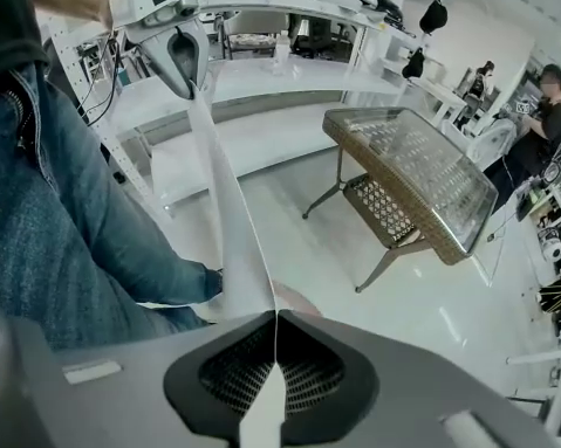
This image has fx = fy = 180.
<question>farther from camera: the surface at [442, 198] or the surface at [271, 229]?</question>
<answer>the surface at [271, 229]</answer>
<question>Of the two, the surface at [329, 212] and the surface at [335, 158], which is closest to the camera?</question>
<answer>the surface at [329, 212]</answer>
<question>How far into the scene is the surface at [321, 178], counting from the camera? No need to be exact. Don't use digits.</question>
<answer>fifty-two inches</answer>
<question>I want to know how far the surface at [428, 328] is from the camera. No need to be exact. Don't use digits.</question>
<answer>thirty-two inches</answer>
<question>Need depth of the surface at [354, 129] from the camera. No need to be exact. Don't use digits.</question>
<answer>twenty-two inches</answer>
